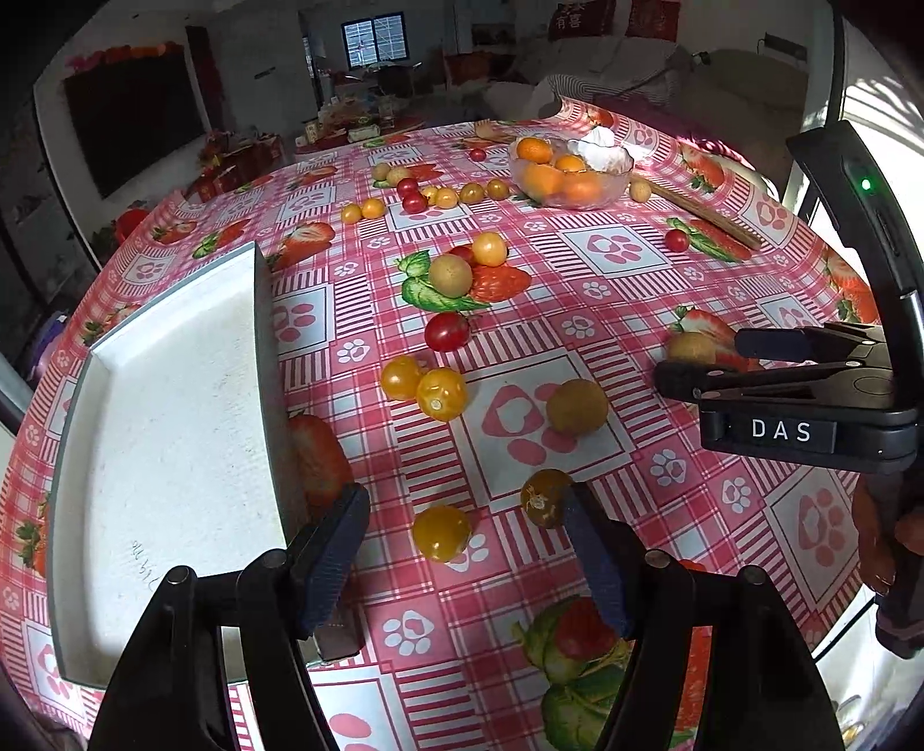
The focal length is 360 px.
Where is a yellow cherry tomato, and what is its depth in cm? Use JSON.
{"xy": [440, 392], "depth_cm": 15.1}
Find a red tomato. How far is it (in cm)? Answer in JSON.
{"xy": [447, 332], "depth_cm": 17.8}
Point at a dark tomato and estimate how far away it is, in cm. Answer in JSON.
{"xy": [582, 635], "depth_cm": 9.6}
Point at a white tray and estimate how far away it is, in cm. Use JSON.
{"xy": [174, 468], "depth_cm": 15.1}
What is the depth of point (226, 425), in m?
0.168
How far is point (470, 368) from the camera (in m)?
0.182
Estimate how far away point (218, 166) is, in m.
2.156
